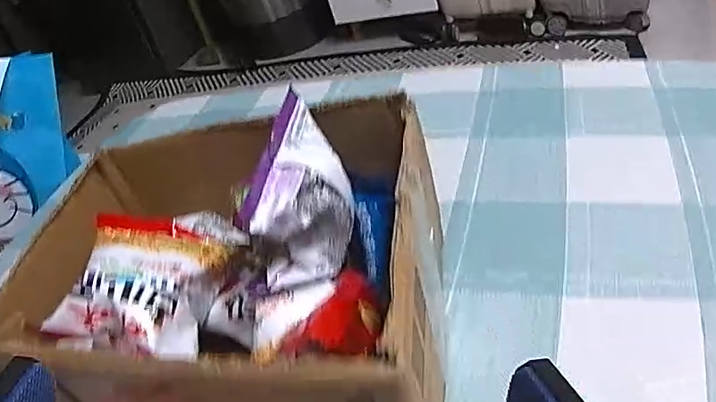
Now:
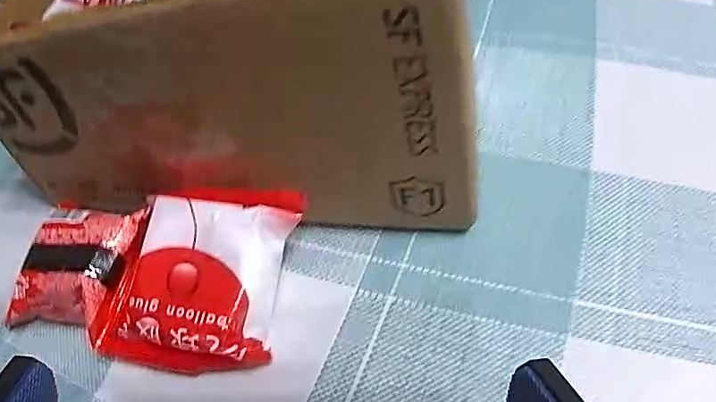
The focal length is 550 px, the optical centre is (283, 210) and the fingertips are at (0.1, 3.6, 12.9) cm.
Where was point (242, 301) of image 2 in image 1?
out of view
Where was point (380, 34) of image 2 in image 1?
out of view
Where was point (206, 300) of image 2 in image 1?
out of view
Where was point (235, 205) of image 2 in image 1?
out of view
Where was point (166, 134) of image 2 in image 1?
out of view
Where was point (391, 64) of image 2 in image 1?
out of view
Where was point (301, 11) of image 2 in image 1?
[278, 388]
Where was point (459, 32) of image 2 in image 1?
out of view
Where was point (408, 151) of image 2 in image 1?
out of view
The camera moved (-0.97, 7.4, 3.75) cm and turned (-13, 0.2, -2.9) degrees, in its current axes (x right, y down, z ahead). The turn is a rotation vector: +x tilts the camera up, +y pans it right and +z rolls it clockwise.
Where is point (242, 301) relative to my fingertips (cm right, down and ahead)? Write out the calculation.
Match in image 1: out of view, so can't triangulate
Depth by eye ≈ 19.4 cm
Right of the camera = (x − centre x) × depth / focal length = (242 − 283) × 19.4 / 550 = -1.4 cm
Down from the camera = (y − centre y) × depth / focal length = (301 − 210) × 19.4 / 550 = 3.2 cm
Offset = (right, down, depth) − fingertips = (-1.4, 3.2, 19.4) − (0.1, 3.6, 12.9) = (-1.5, -0.4, 6.5) cm
Is that point where the fingertips would close? no
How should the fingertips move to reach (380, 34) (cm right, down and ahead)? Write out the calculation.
Match in image 1: out of view, so can't triangulate
Depth by eye ≈ 14.7 cm
Right of the camera ≈ 2.7 cm
Down from the camera ≈ -4.9 cm
Offset = (right, down, depth) − fingertips = (2.7, -4.9, 14.7) − (0.1, 3.6, 12.9) = (2.6, -8.5, 1.8) cm
Is that point where the fingertips would close? no
